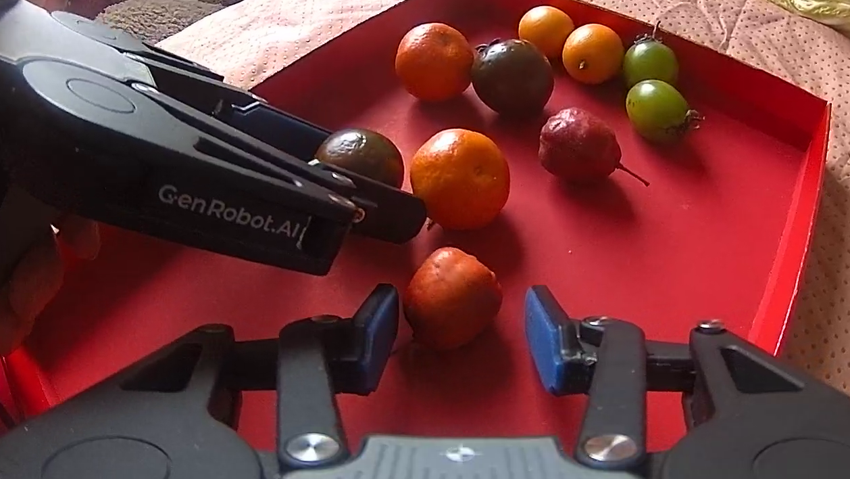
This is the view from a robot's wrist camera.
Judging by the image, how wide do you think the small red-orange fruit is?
2.6 cm.
